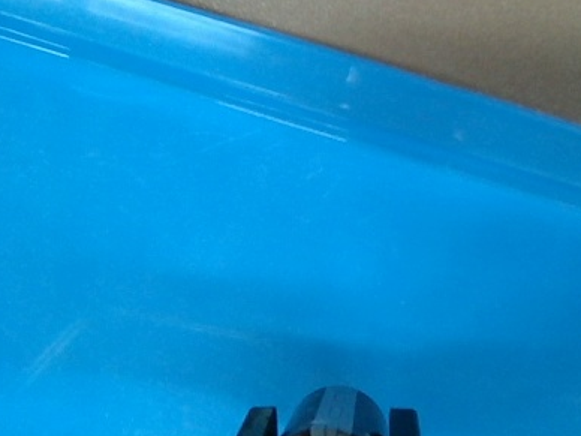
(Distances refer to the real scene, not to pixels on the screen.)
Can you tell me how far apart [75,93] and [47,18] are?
0.102 ft

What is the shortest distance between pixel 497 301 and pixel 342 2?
10.0 cm

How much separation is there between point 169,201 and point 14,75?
0.06 metres

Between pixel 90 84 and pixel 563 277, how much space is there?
0.499ft

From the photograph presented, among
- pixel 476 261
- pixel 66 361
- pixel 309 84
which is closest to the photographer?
pixel 309 84

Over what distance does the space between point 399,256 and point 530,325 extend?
4.8 centimetres

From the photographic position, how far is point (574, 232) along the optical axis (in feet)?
0.54

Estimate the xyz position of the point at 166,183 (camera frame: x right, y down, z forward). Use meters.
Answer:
(-0.037, -0.010, 0.183)

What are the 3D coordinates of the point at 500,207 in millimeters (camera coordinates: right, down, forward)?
(62, -3, 166)

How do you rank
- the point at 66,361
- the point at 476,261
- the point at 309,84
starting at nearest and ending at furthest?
the point at 309,84, the point at 476,261, the point at 66,361

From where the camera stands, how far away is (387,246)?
176mm

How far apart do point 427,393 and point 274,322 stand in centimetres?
5.7

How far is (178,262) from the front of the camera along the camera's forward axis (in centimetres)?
19.1

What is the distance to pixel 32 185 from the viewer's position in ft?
0.63

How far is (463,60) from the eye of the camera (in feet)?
0.52

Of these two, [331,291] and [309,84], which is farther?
[331,291]

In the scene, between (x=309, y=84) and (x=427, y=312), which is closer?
(x=309, y=84)

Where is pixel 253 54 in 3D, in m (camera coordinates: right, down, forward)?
(-0.008, -0.039, 0.143)

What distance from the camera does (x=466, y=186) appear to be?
0.545 ft

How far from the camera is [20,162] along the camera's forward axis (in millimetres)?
190

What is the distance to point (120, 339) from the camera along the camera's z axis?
0.670ft

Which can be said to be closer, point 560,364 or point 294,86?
point 294,86

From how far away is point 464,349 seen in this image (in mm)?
182
